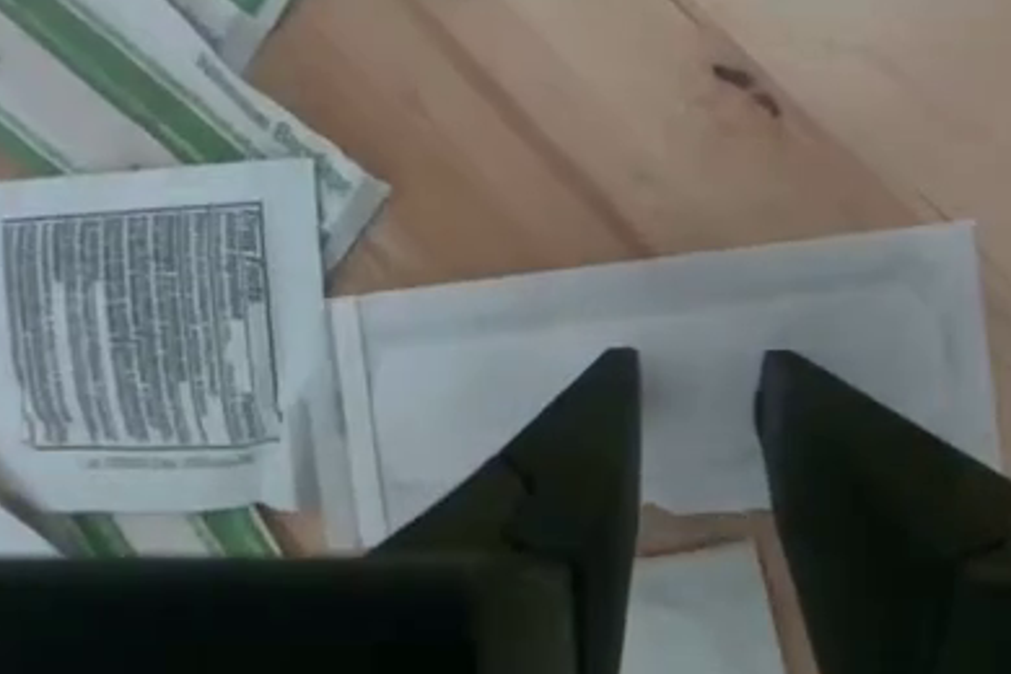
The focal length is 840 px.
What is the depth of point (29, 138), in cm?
11.8
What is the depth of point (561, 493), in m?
0.067
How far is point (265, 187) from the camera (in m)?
0.112
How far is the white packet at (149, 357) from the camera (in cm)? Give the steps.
Real size: about 4.7 cm
Opposite edges: (135, 172), (162, 510)
Size in the image = sqrt((162 - 135)^2 + (510 - 172)^2) = 339 px
Distance from the camera = focal length * real size / size in the image = 840 * 4.7 / 339 = 11.6 cm
